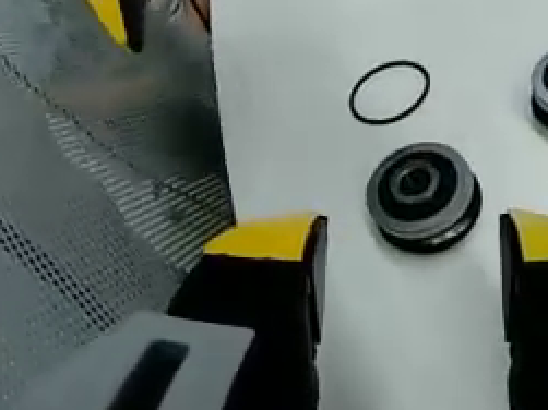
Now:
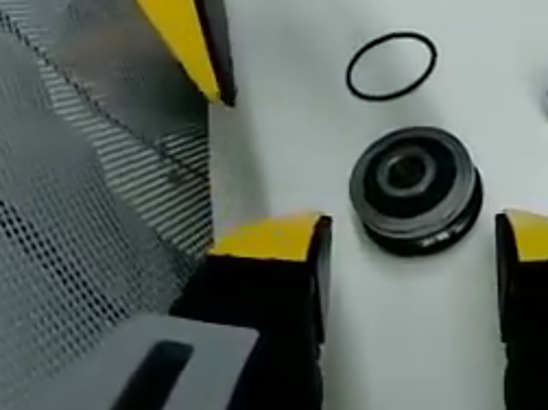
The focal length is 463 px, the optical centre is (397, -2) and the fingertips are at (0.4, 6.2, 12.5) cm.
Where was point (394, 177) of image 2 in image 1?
[404, 186]
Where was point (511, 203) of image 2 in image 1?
[514, 204]
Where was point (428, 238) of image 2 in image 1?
[436, 237]
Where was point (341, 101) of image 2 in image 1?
[346, 124]
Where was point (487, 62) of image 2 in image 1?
[474, 81]
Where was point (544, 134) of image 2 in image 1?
[529, 140]
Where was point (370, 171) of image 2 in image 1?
[383, 182]
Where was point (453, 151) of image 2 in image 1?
[453, 162]
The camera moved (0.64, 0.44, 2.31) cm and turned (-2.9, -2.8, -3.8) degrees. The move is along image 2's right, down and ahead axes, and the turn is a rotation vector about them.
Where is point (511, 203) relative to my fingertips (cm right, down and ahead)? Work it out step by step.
Same point in image 1: (514, 204)
Lens distortion: too large to triangulate
Depth ~ 13.9 cm
Right of the camera ~ 3.8 cm
Down from the camera ~ 6.8 cm
Offset = (right, down, depth) - fingertips = (3.8, 6.8, 13.9) - (0.4, 6.2, 12.5) = (3.4, 0.6, 1.4) cm
Would closing now pinch that exact spot? maybe
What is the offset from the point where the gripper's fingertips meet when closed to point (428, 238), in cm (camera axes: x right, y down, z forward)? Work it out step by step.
Same point in image 1: (436, 237)
Lens distortion: too large to triangulate
Depth ~ 12.6 cm
Right of the camera ~ 0.9 cm
Down from the camera ~ 7.3 cm
Offset = (right, down, depth) - fingertips = (0.9, 7.3, 12.6) - (0.4, 6.2, 12.5) = (0.5, 1.1, 0.1) cm
Would closing now pinch that exact spot? maybe
